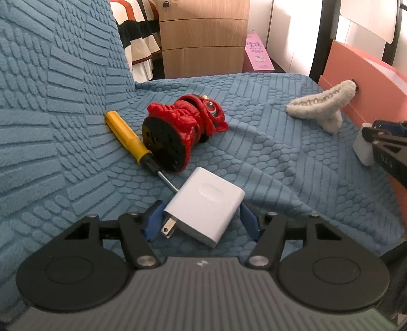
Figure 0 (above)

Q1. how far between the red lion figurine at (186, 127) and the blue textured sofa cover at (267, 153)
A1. 11.7 centimetres

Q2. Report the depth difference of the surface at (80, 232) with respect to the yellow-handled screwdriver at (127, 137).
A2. -14.8 centimetres

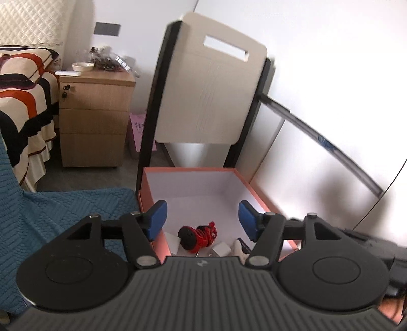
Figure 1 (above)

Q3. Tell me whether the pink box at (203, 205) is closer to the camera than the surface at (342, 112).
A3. No

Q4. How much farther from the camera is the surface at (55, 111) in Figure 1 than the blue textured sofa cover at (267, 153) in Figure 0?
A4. 59.8 centimetres

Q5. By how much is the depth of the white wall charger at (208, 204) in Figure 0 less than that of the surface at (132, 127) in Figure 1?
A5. 124.1 centimetres

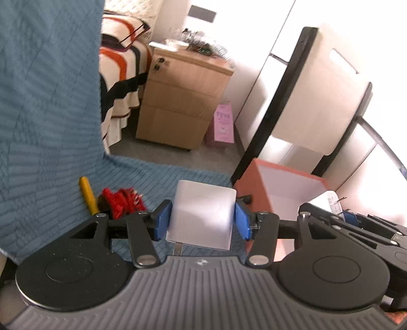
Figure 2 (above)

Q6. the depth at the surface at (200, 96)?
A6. 106.0 centimetres

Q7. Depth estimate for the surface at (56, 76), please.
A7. 19.6 centimetres

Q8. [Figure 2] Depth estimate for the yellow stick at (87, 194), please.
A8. 37.0 centimetres

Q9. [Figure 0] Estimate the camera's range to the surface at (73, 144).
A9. 14.5 centimetres

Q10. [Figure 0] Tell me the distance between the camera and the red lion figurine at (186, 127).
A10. 18.5 centimetres

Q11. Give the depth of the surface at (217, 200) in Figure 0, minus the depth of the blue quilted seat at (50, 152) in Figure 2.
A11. -9.3 centimetres

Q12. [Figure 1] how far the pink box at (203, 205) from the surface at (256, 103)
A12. 40.3 centimetres

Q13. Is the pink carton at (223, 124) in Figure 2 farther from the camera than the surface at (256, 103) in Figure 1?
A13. Yes

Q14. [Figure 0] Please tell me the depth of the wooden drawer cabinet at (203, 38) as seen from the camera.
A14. 81.9 centimetres

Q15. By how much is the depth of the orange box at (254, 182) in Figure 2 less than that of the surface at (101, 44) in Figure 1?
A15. 55.4 centimetres

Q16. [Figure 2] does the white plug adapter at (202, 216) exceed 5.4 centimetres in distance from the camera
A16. Yes

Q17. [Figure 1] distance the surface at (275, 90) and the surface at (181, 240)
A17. 56.2 centimetres

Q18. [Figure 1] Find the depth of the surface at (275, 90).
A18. 59.3 centimetres

